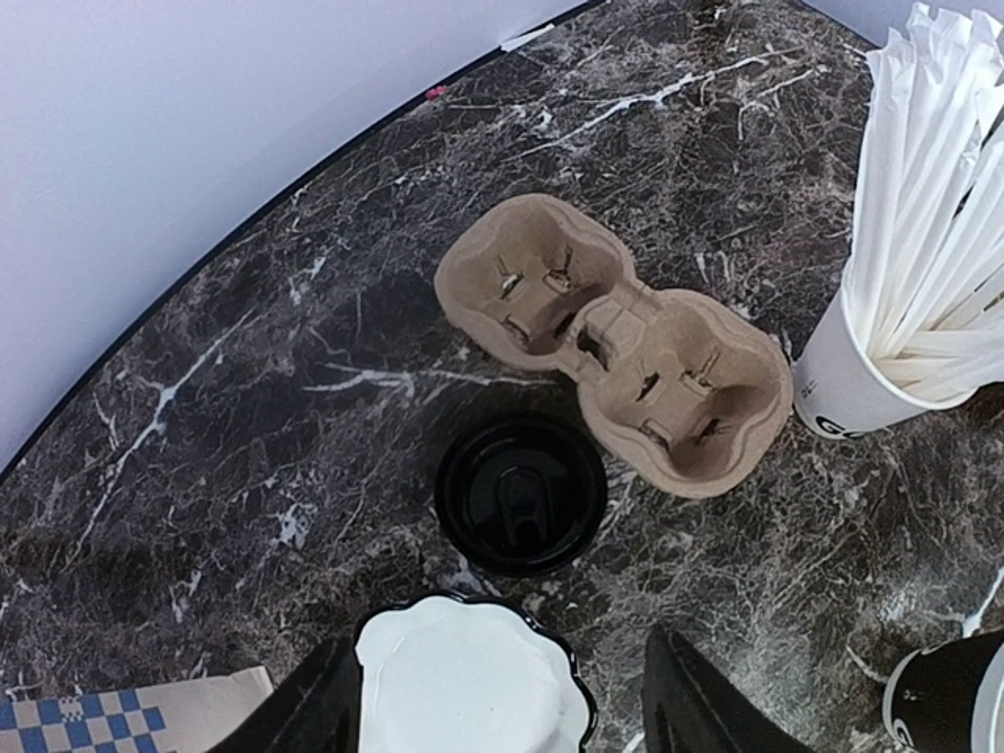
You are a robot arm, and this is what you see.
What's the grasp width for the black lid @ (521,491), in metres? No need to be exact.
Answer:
0.09 m
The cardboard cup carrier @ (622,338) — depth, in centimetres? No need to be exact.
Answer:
28 cm
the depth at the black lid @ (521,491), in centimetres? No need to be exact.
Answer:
29 cm
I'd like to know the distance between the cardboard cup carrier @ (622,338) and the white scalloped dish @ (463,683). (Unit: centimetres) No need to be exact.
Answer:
21 cm
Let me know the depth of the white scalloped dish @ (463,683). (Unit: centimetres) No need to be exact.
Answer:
26 cm
